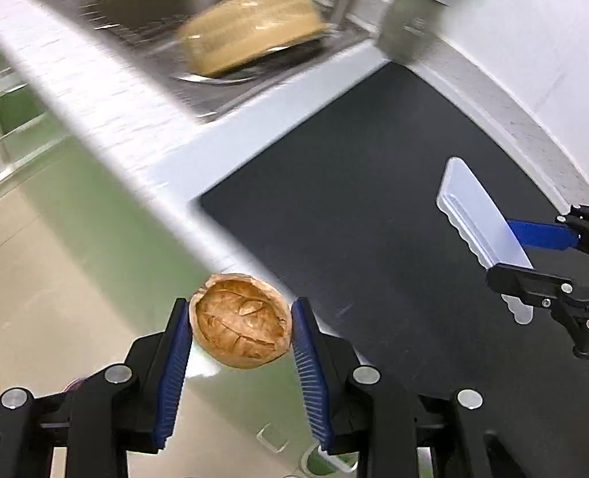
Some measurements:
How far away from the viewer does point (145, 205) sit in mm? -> 261
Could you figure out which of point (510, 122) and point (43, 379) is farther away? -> point (43, 379)
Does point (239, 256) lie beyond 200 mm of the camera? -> yes
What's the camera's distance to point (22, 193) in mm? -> 983
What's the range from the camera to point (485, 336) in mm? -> 302
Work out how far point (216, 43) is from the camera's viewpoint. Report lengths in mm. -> 348
